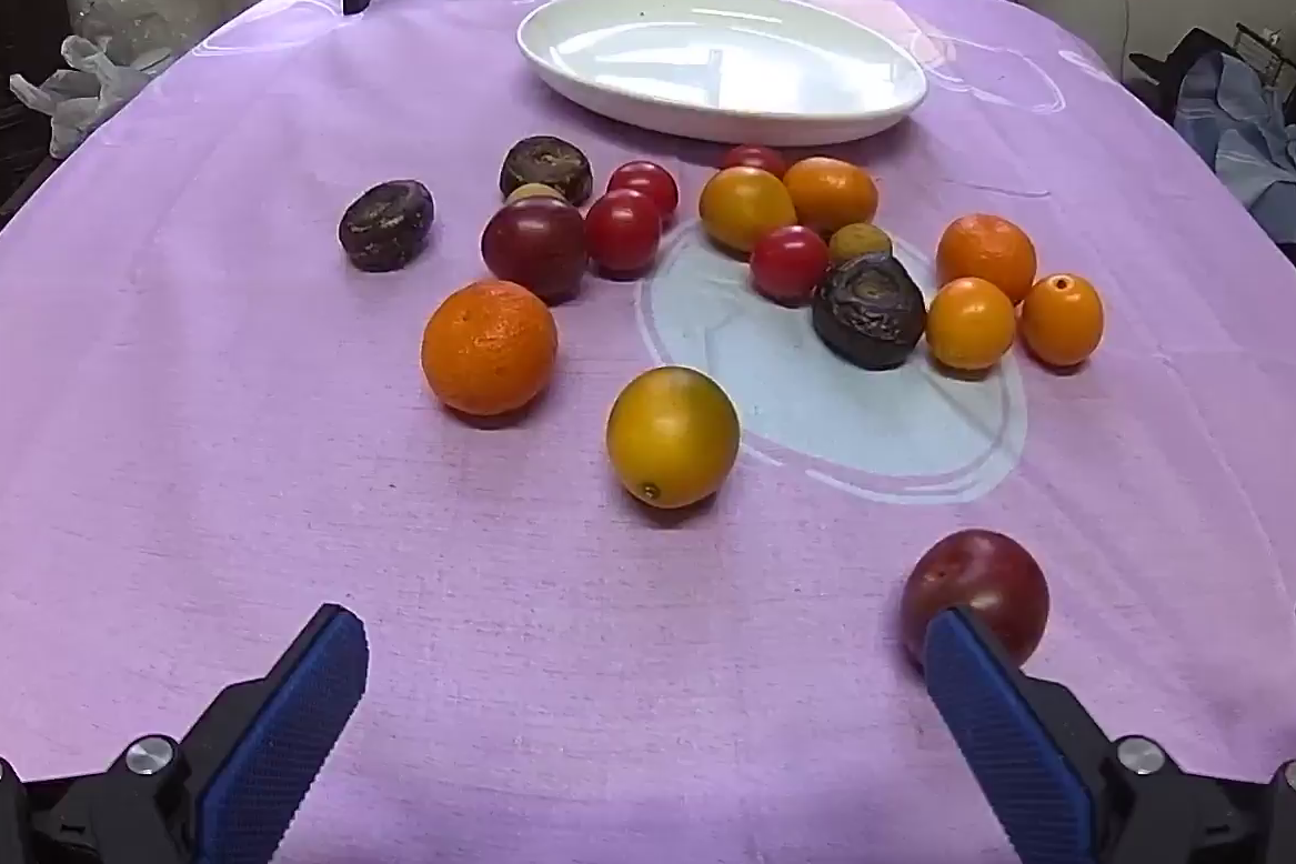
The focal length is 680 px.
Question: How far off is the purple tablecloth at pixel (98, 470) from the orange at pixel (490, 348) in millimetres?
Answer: 156 mm

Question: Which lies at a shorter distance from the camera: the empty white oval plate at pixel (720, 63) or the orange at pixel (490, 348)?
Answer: the orange

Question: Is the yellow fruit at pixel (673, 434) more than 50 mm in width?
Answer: nope

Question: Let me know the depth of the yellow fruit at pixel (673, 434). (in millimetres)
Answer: 181 mm

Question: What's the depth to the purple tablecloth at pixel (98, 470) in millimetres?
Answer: 188 mm

